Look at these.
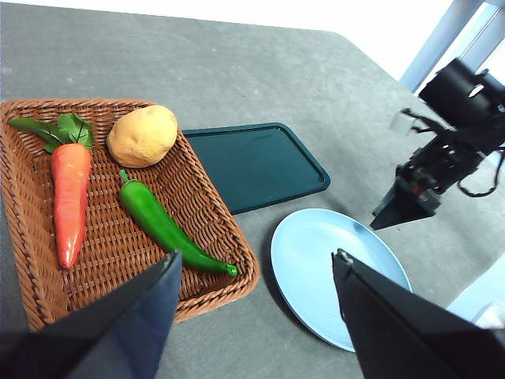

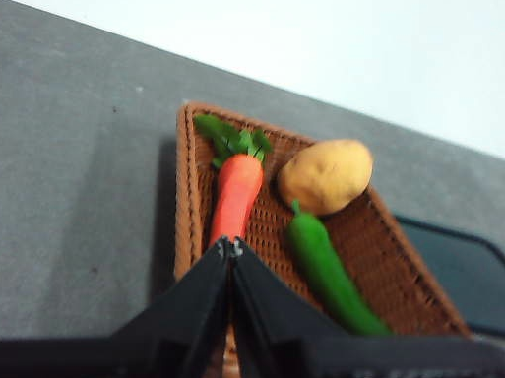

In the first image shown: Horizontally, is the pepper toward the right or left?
Left
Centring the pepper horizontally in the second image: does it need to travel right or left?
Left
